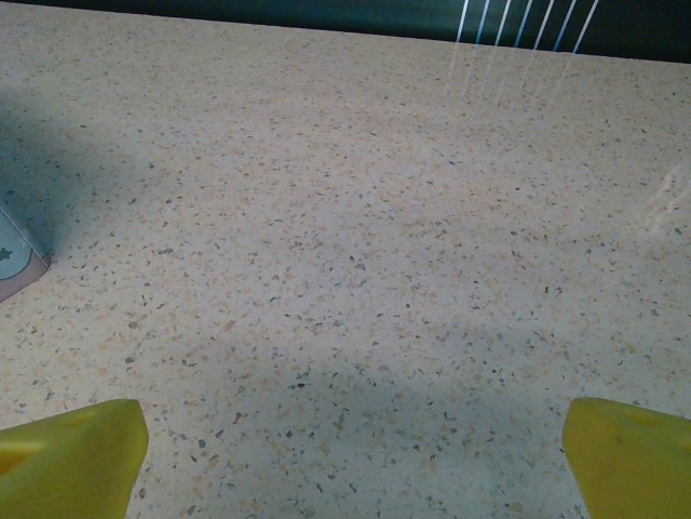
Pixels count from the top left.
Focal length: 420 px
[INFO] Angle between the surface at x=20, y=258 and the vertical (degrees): 2
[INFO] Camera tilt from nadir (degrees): 40
